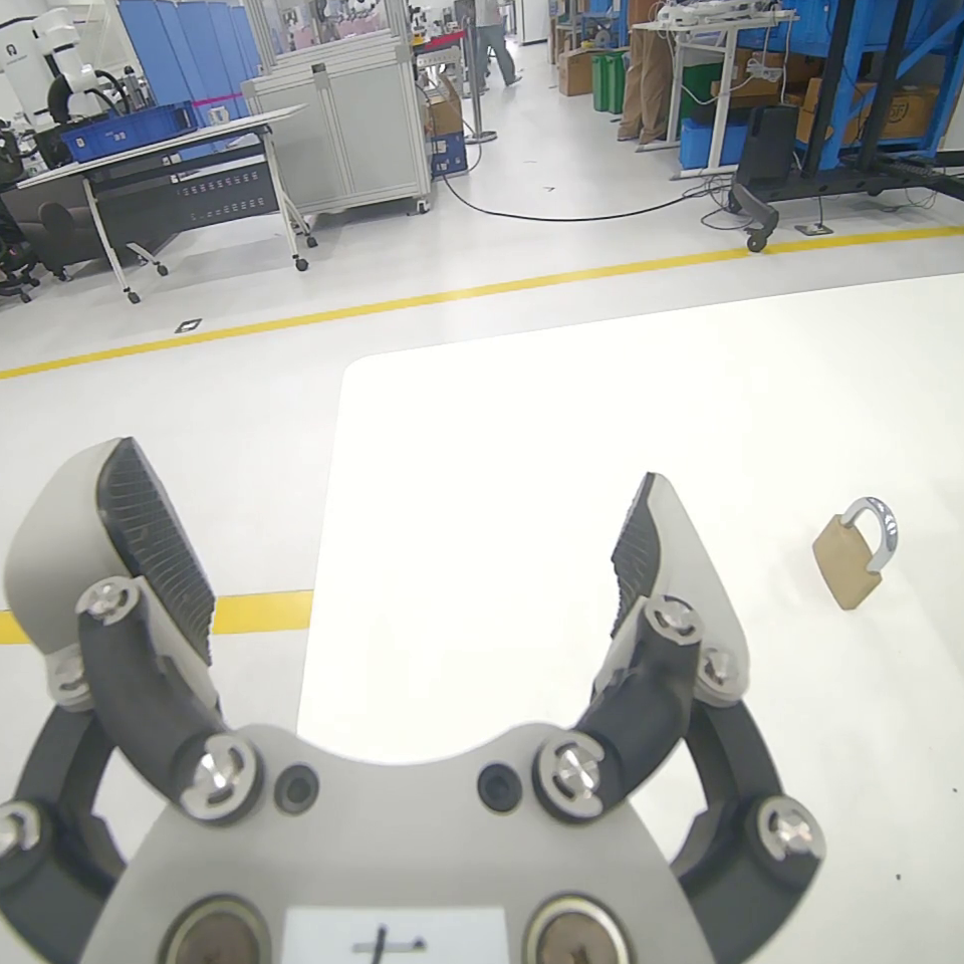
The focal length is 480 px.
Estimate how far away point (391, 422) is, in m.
0.442
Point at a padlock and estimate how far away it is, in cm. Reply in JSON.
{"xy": [848, 565], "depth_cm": 25.7}
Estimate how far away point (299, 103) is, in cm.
266.0
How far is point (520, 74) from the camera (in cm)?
598.9
